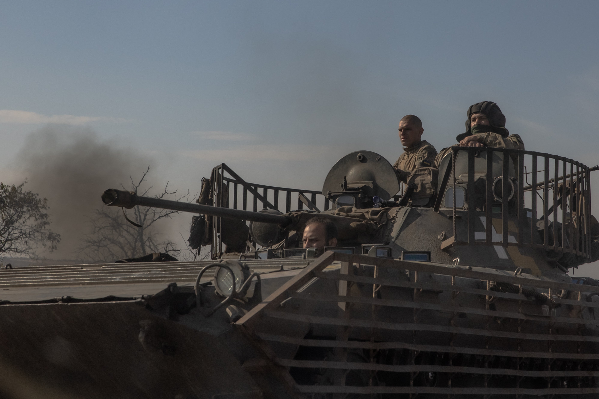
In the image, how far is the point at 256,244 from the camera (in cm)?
995

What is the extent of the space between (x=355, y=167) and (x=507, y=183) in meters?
2.28

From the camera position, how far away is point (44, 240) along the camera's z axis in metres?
29.6

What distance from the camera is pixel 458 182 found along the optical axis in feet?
28.6

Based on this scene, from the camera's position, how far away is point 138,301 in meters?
5.39

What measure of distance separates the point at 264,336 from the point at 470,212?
3.71 meters

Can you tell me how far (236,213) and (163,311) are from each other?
3.02 meters

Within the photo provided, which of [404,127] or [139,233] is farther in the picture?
[139,233]

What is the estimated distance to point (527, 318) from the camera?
274 inches

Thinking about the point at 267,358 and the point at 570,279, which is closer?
the point at 267,358

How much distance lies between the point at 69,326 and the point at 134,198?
1.44m

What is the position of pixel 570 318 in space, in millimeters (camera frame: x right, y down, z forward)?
(2236, 979, 7429)

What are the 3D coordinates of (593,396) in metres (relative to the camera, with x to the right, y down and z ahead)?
(2.57, 1.72, 7.88)

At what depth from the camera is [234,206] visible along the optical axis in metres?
10.6

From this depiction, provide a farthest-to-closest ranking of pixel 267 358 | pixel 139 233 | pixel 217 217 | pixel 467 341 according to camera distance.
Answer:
pixel 139 233 → pixel 217 217 → pixel 467 341 → pixel 267 358

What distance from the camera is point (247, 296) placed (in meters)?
5.43

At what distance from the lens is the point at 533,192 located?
28.9ft

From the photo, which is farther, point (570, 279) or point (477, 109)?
point (477, 109)

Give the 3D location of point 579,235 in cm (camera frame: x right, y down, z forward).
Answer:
(301, 39, 966)

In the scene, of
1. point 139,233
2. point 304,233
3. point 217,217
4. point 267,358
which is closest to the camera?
point 267,358

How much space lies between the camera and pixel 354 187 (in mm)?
10137

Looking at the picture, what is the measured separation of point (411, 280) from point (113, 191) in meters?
2.31

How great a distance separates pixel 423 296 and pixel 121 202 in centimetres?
238
